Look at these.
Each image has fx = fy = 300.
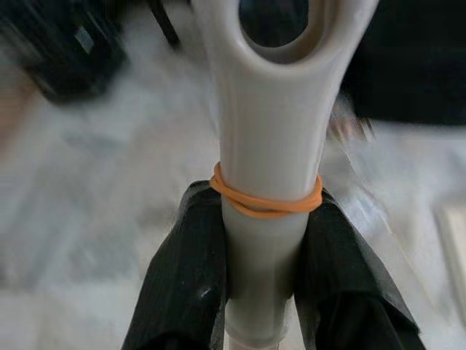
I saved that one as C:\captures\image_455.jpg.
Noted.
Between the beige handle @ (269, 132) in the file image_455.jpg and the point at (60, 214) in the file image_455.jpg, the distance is 1050 mm.
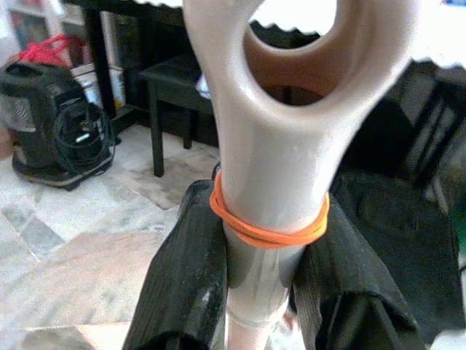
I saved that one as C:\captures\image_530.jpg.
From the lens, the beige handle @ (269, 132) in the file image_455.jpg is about 55 mm away.
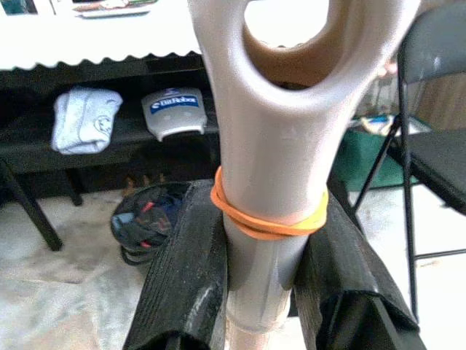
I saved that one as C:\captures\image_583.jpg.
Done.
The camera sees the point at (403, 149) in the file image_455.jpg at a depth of 786 mm.
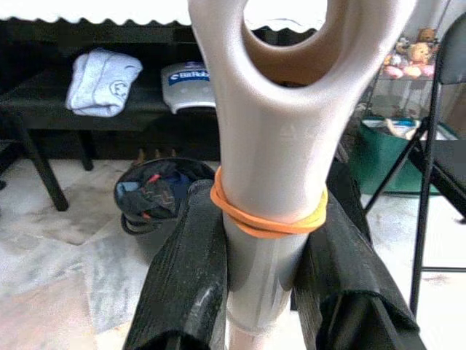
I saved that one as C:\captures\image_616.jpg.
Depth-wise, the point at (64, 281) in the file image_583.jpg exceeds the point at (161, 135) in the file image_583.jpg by 168 mm.
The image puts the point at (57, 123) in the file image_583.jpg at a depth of 807 mm.
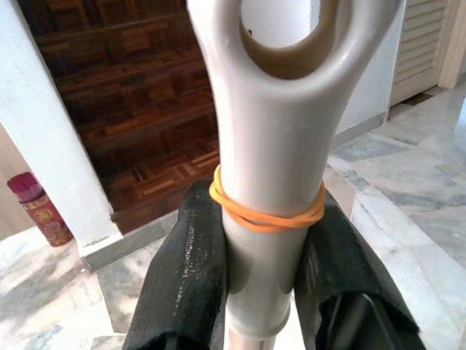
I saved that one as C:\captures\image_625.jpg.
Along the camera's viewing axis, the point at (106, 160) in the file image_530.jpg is 1174 mm out.
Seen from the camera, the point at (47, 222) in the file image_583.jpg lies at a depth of 1005 mm.
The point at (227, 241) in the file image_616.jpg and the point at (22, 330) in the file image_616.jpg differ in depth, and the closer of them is the point at (227, 241) in the file image_616.jpg.
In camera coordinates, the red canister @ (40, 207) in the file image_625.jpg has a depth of 1071 mm.
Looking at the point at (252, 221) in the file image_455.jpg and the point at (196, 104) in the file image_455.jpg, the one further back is the point at (196, 104) in the file image_455.jpg.
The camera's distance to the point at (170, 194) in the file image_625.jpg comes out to 1073 mm.
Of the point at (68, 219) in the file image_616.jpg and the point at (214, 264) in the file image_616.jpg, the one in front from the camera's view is the point at (214, 264) in the file image_616.jpg.
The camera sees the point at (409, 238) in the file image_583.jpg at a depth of 792 mm.
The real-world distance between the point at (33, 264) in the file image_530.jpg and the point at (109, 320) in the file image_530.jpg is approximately 307 mm.
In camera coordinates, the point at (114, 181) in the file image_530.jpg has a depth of 1180 mm.
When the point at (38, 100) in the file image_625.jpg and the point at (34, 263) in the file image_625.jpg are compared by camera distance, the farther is the point at (34, 263) in the file image_625.jpg.
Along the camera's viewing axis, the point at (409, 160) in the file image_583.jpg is 783 mm out.
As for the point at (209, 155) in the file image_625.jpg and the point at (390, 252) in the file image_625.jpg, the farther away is the point at (209, 155) in the file image_625.jpg.
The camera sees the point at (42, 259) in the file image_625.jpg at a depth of 1124 mm.
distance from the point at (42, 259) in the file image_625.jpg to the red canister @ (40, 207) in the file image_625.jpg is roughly 213 mm
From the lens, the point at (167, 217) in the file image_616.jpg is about 760 mm away.
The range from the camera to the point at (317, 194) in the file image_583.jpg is 61 mm.
